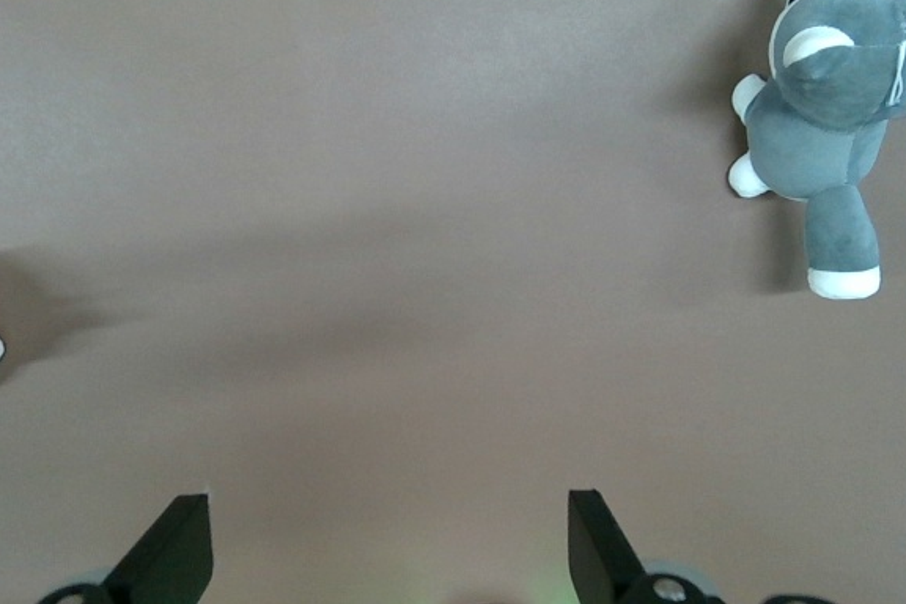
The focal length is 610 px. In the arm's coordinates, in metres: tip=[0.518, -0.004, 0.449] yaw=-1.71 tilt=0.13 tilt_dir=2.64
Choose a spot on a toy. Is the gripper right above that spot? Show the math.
Toy: at (851, 33)
Going straight down, the gripper lands at: (435, 233)
Gap right in the picture ≈ 0.289 m
Gap up in the picture ≈ 0.161 m
Picture right, in the arm's axes = (cos(yaw), sin(yaw)) = (cos(-1.71), sin(-1.71)) = (-0.139, -0.990)
Picture up, in the arm's axes = (-sin(yaw), cos(yaw)) = (0.990, -0.139)
Move = gap right × picture right + gap up × picture up = 0.289 × (-0.139, -0.990) + 0.161 × (0.990, -0.139) = (0.119, -0.308) m
Target = tip + move = (0.518, -0.004) + (0.119, -0.308) = (0.637, -0.312) m
Length of the move = √(0.119² + (-0.308)²) = 0.330 m
Lined up (within 0.02 m)? 0.330 ≥ 0.02, so no
